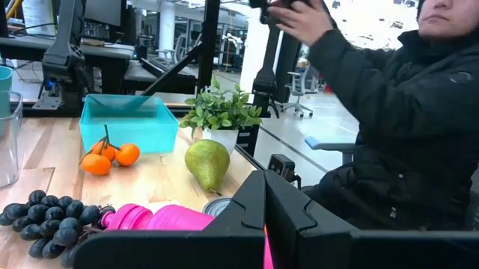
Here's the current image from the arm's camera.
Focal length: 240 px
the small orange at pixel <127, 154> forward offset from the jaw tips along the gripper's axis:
12 inches.
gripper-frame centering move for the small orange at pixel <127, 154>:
9 inches to the left / 5 inches down.
